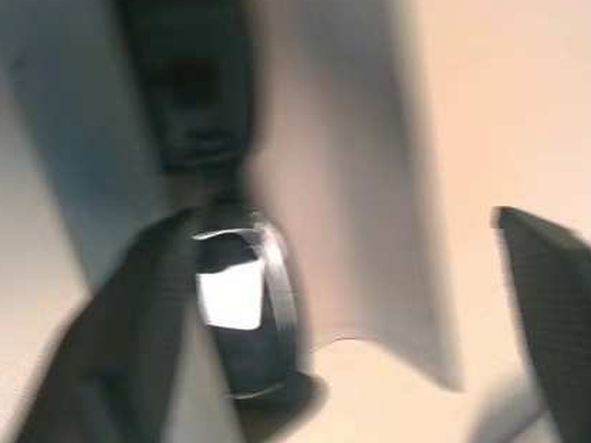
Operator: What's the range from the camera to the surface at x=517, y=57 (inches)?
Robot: ~9.9 inches.
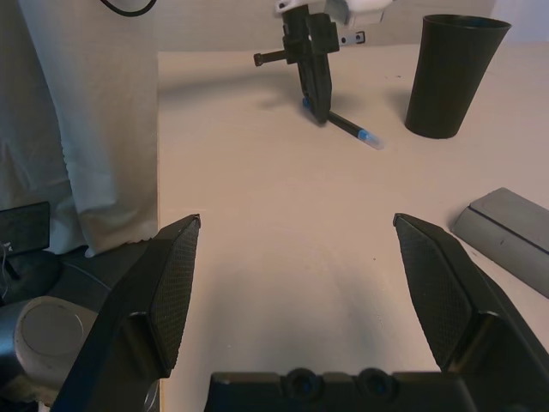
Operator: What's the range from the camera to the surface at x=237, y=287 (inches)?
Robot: ~8.8 inches.
